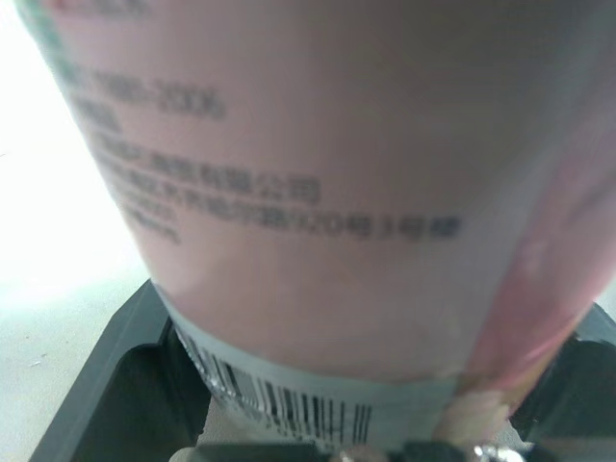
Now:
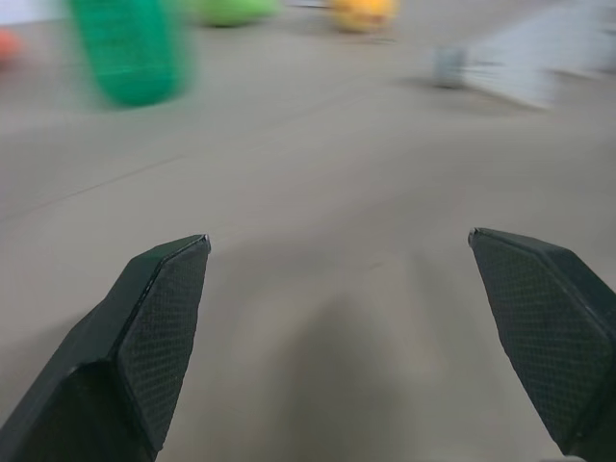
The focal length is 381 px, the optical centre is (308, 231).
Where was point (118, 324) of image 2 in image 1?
on the gripper
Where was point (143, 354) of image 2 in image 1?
on the gripper
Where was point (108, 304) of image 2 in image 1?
on the gripper
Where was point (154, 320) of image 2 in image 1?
on the gripper
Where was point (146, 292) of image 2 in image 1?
on the gripper
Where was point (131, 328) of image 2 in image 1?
on the gripper
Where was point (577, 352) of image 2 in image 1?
on the gripper
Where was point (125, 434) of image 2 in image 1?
on the gripper
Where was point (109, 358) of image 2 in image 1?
on the gripper
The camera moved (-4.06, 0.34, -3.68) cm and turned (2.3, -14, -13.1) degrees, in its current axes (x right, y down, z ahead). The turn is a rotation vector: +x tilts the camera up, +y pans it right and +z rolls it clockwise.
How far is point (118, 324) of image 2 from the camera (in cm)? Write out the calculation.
Same point in image 1: it moves with the camera, so can't triangulate
Depth by eye ≈ 6.0 cm
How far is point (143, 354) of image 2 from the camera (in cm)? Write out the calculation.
Same point in image 1: it moves with the camera, so can't triangulate
Depth by eye ≈ 6.3 cm
